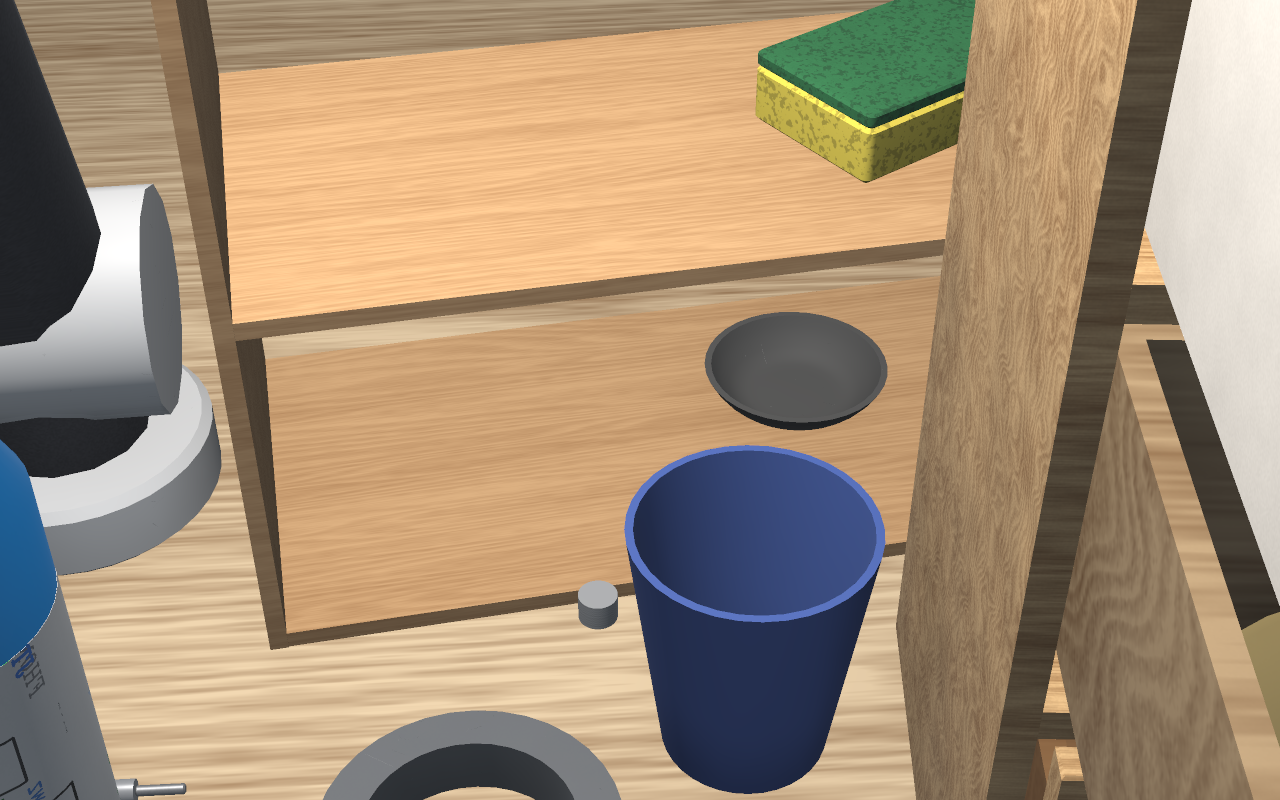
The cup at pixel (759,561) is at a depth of 670 mm.
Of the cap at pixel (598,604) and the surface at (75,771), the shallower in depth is the surface at (75,771).
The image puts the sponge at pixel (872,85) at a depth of 681 mm.
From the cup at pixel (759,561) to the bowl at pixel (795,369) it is 183 mm.
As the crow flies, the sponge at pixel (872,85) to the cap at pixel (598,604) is 230 mm.
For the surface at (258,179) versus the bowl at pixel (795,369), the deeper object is the bowl at pixel (795,369).
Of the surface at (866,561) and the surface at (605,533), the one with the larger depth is the surface at (605,533).
